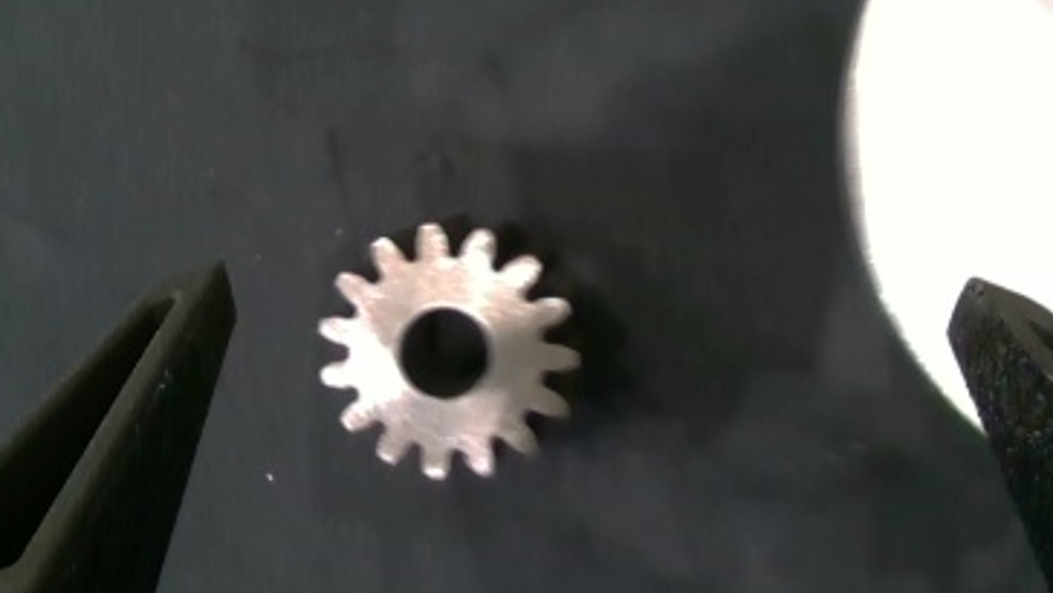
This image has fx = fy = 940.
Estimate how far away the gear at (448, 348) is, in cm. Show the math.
True size ~ 3.6 cm
Endpoints: (441, 229), (454, 448)
Size in pixels = sqrt((454 - 441)**2 + (448 - 229)**2) = 219 px
Depth = focal length * true size / size in pixels = 940 * 3.6 / 219 = 15.5 cm
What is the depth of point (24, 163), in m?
0.18
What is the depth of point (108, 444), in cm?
8.9
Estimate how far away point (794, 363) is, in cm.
17.0
